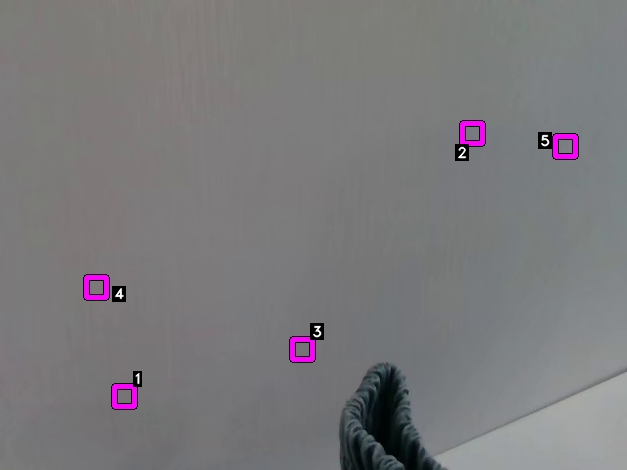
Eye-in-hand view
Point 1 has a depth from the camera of 16 in.
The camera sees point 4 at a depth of 14 in.
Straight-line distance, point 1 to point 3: 5 in.
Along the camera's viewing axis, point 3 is 18 in out.
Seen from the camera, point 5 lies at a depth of 19 in.
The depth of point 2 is 17 in.
